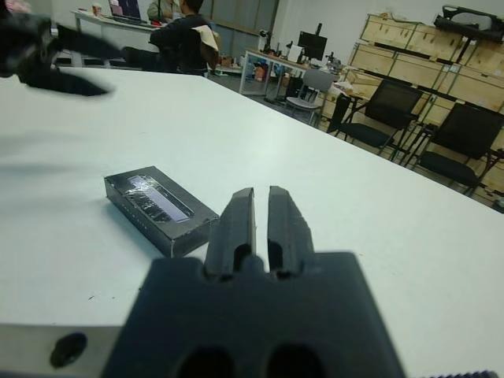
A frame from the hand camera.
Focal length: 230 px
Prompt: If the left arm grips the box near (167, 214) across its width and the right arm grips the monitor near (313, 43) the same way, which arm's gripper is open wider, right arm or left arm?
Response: Right arm.

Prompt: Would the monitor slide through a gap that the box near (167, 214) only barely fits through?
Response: No.

